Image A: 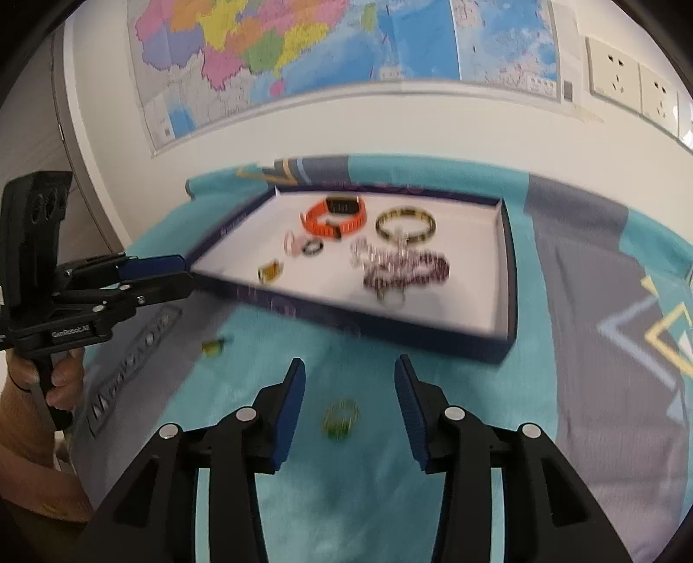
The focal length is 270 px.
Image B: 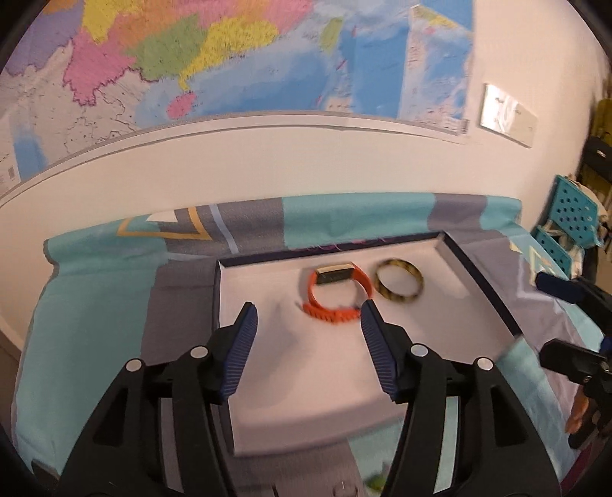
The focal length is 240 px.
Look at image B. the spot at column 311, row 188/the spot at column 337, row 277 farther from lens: The spot at column 311, row 188
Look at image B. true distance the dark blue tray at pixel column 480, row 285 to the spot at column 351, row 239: 197 mm
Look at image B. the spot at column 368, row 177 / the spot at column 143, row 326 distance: 343 mm
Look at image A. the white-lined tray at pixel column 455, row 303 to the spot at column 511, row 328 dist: 58 mm
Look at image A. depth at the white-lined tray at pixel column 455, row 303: 187 mm
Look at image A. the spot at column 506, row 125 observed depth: 238 mm
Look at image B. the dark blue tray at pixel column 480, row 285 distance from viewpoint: 233 mm
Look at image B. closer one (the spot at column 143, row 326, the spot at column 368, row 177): The spot at column 143, row 326
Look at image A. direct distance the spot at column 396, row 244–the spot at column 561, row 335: 167 mm
